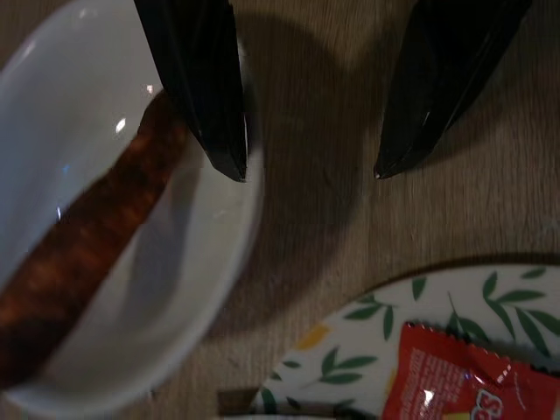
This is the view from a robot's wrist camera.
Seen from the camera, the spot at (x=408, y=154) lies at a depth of 90 millimeters.
